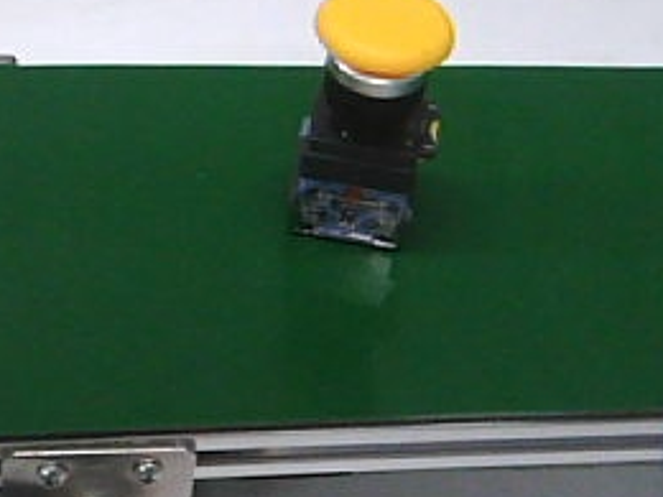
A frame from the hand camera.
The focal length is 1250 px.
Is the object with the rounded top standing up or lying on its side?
Standing upright
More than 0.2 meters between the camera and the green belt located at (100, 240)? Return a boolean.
true
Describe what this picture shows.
A push-button switch with a yellow mushroom-shaped top stands on a green conveyor belt with a metal frame along its near edge.
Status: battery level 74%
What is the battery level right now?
The battery level is 74%.
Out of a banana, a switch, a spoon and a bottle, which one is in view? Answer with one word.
Switch
